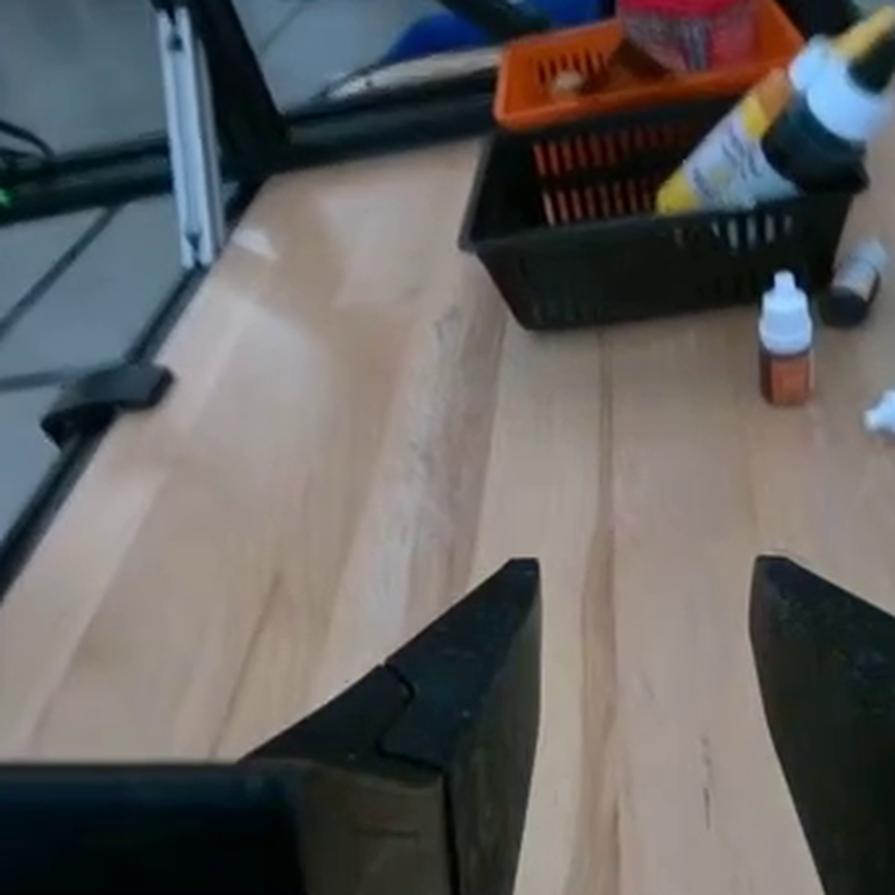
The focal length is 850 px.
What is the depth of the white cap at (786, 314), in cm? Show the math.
True size ≈ 2.7 cm
Edges: (786, 273), (786, 351)
Size in pixels = 351 - 273 = 78 px
Distance = focal length * true size / size in pixels = 850 * 2.7 / 78 = 29.4 cm
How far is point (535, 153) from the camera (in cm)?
42.0
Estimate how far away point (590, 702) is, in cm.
24.0
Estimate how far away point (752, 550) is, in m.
0.267
